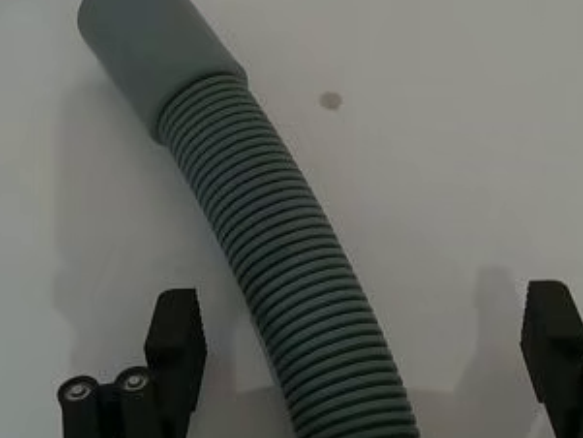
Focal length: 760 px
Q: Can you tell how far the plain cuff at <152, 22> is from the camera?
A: Approx. 7in.
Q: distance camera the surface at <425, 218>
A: Approx. 7in.
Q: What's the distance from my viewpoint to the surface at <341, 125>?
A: Approx. 8in.
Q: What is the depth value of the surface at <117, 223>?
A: Approx. 7in.
